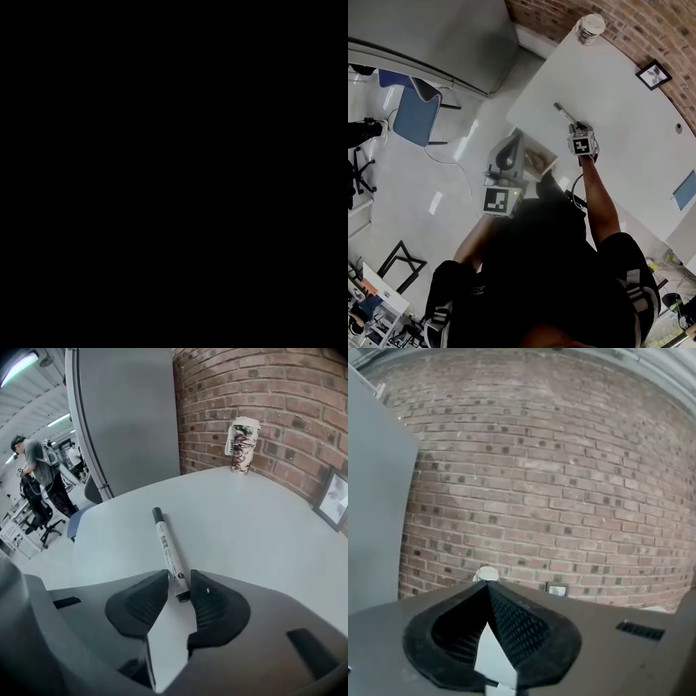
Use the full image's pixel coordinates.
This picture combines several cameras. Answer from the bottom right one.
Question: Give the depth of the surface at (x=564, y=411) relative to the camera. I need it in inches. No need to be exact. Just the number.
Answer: 27

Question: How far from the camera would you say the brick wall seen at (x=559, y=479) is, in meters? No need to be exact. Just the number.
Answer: 0.69

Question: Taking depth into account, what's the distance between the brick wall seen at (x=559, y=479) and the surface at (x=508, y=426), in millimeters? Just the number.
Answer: 367

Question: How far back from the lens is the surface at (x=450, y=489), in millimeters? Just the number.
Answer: 627

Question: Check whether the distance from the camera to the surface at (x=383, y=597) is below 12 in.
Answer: no

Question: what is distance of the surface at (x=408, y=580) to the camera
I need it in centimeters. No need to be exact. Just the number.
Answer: 60

